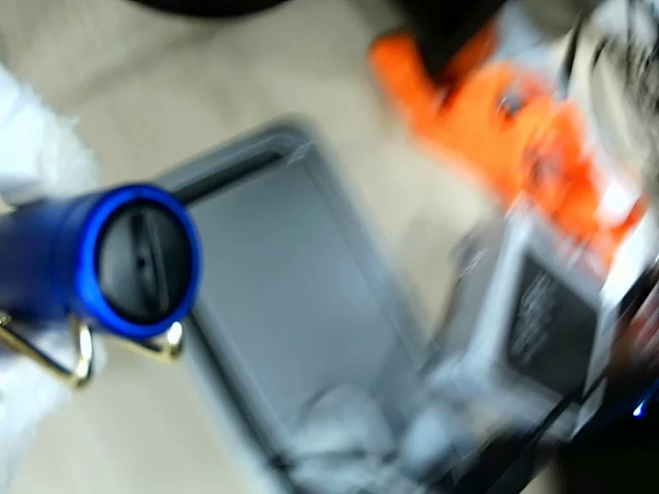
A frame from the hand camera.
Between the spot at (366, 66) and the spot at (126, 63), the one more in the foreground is the spot at (126, 63).
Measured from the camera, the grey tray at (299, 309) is 26.2 centimetres away.
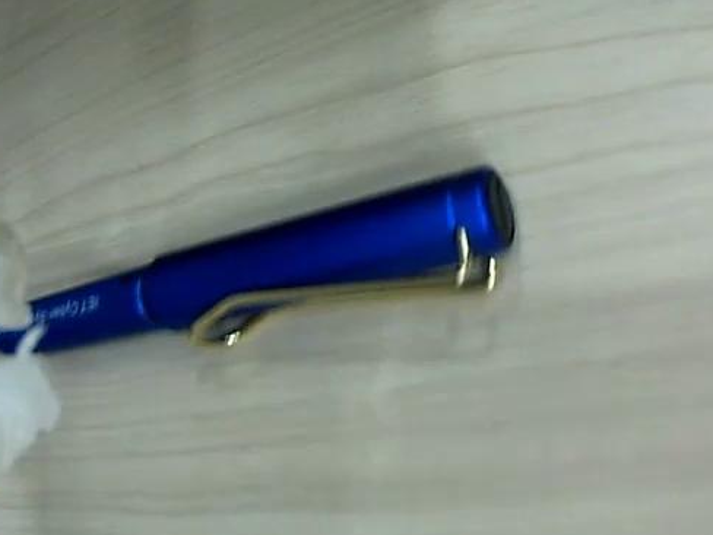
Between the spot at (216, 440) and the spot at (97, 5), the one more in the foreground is the spot at (216, 440).
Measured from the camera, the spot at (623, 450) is 11.0 centimetres away.
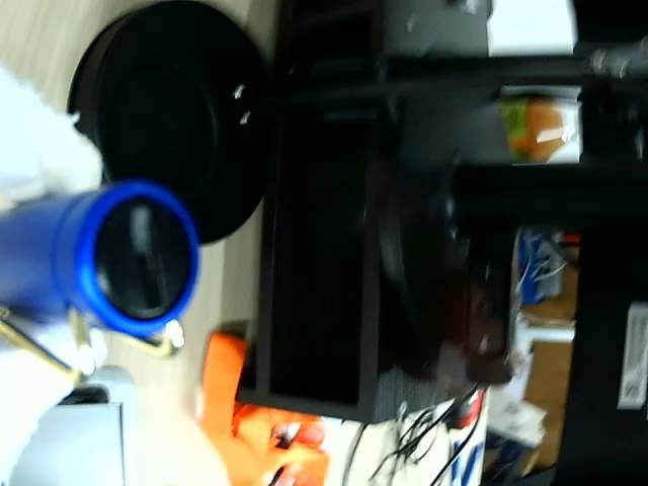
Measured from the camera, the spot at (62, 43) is 23.2 centimetres away.
